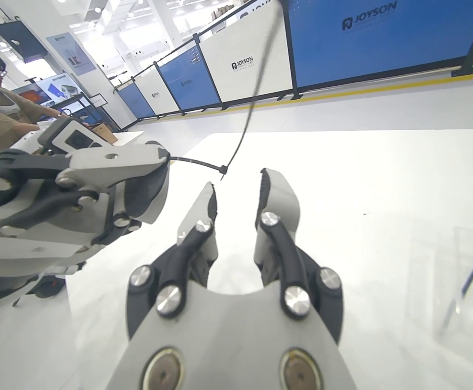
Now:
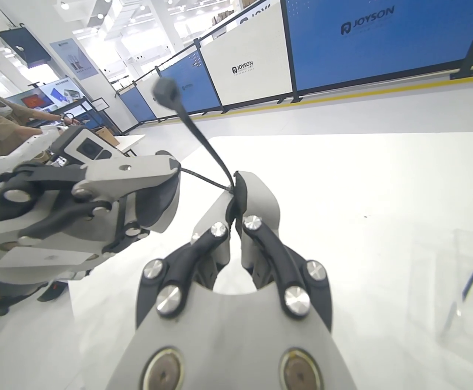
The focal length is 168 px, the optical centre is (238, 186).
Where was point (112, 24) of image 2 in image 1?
[110, 19]
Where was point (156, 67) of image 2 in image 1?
[154, 62]
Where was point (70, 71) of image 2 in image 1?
[67, 66]
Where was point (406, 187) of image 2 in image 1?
[406, 184]
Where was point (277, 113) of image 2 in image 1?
[277, 110]
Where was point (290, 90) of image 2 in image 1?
[290, 87]
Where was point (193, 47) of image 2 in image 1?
[193, 42]
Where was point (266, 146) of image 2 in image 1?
[265, 142]
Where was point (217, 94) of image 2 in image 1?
[217, 90]
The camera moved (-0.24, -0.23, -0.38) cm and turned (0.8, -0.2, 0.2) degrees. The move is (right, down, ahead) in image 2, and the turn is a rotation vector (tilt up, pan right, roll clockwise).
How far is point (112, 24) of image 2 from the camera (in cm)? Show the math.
Match in image 1: (110, 19)
Lens distortion: too large to triangulate
Depth by eye ≈ 399.9 cm
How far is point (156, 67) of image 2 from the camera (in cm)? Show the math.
Match in image 1: (154, 62)
Lens distortion: small
Without the rotation = (154, 62) rotated by (-0.8, 0.2, -0.2) degrees = (155, 66)
Parallax in x = 155 - 156 = -1 px, too small to triangulate
Depth by eye ≈ 318.9 cm
